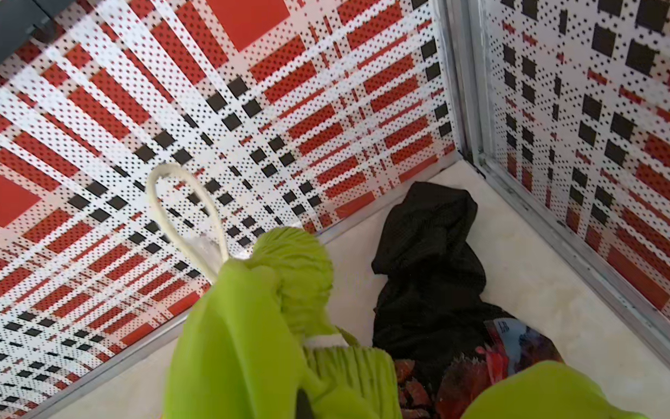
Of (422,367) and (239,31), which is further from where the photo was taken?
(422,367)

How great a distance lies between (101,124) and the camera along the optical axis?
0.38 m

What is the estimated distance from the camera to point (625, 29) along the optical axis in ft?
0.97

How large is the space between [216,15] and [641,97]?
1.223 feet

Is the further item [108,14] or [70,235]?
[70,235]

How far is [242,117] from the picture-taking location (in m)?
0.45

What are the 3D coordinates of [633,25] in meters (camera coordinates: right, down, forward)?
(0.208, -0.122, 0.289)

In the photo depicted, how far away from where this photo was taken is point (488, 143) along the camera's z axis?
0.59 metres

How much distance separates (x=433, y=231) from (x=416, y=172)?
156mm

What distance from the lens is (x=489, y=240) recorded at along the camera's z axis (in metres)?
0.51

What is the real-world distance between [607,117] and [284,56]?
318 mm

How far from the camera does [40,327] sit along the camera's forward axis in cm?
54.8

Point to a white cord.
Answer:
[187, 214]

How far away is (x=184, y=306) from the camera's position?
667 mm

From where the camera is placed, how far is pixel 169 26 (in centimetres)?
34.6

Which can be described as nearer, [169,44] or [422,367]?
[169,44]

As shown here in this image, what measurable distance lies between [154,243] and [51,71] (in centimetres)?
27.4

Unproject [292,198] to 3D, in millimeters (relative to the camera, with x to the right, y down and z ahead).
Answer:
(-71, -17, 589)
